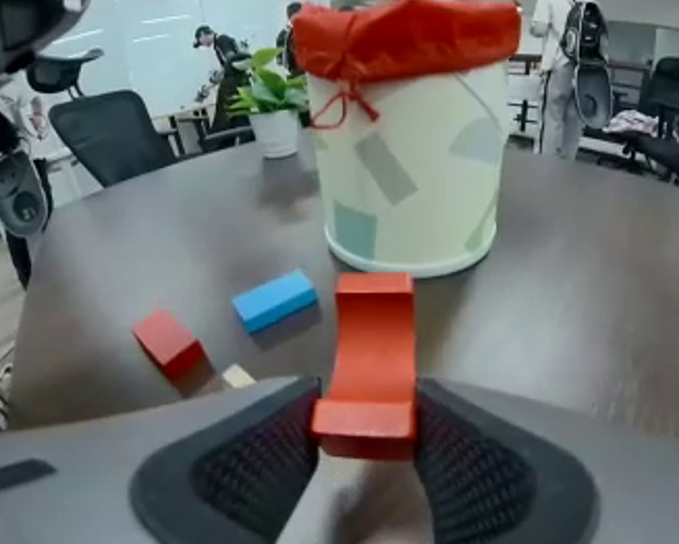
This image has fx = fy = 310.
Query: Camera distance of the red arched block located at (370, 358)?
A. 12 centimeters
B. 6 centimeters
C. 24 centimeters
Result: A. 12 centimeters
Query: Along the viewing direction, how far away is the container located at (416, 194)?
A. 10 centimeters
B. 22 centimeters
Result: B. 22 centimeters
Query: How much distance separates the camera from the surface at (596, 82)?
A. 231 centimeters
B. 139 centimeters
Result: B. 139 centimeters
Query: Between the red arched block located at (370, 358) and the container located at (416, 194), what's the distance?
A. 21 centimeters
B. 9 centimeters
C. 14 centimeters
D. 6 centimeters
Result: C. 14 centimeters
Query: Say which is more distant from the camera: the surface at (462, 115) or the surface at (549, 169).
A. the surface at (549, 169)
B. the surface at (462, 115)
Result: A. the surface at (549, 169)
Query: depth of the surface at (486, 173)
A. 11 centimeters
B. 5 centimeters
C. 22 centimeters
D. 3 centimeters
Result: C. 22 centimeters
